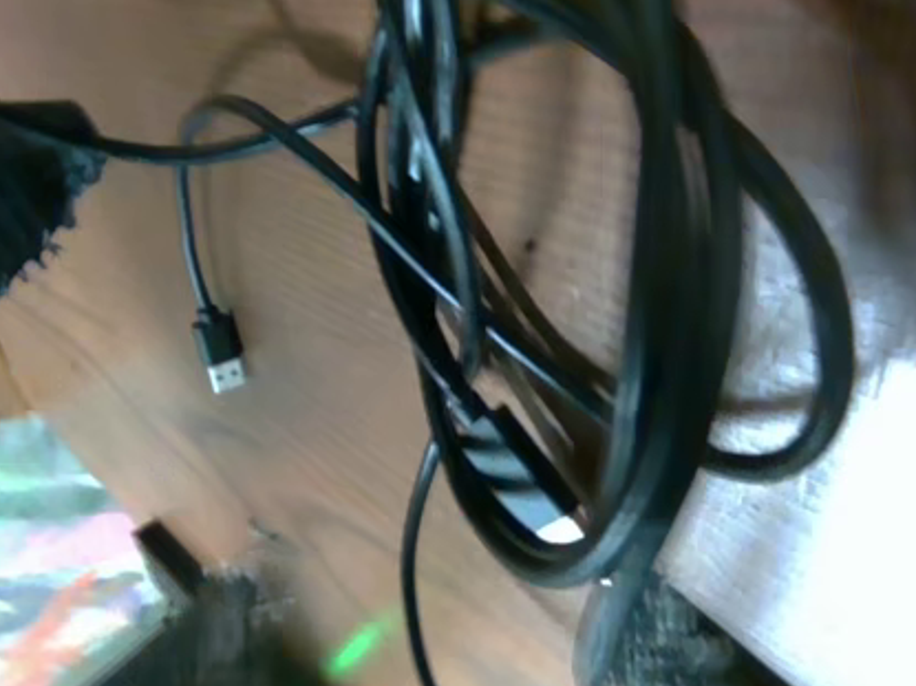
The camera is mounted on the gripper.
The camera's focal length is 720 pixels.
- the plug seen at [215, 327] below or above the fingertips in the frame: above
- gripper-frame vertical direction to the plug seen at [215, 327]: down
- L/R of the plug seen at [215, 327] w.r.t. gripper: left
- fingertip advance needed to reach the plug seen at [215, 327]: 18.4cm
